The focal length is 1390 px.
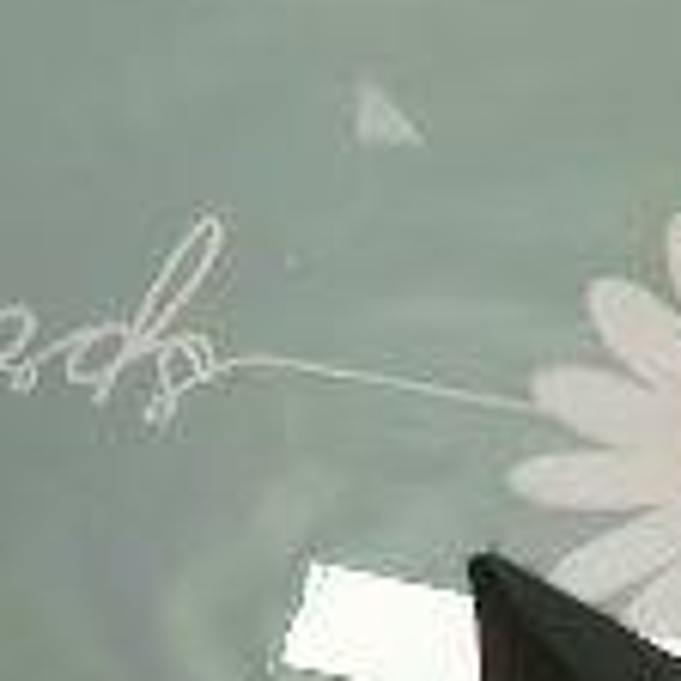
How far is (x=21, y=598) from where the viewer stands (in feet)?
1.003

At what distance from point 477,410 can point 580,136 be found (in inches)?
2.35

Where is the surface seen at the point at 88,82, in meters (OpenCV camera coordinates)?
(-0.048, -0.049, 0.261)

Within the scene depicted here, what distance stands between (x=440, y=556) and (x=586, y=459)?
38mm

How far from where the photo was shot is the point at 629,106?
27.0 cm

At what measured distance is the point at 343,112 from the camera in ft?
0.876

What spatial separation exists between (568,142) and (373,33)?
0.142ft

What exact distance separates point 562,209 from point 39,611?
0.143 metres

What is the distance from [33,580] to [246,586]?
0.155 feet

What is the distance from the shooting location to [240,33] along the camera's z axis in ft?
0.852

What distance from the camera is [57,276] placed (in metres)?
0.276

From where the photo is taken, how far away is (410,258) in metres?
0.279

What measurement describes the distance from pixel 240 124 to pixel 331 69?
20mm

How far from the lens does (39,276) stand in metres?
0.276

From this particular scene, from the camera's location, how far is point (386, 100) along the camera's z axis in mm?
267

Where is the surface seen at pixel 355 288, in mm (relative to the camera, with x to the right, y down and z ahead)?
(3, -10, 281)

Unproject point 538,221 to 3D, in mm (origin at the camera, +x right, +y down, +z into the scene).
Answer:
(38, -23, 278)

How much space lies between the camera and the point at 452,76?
0.872ft
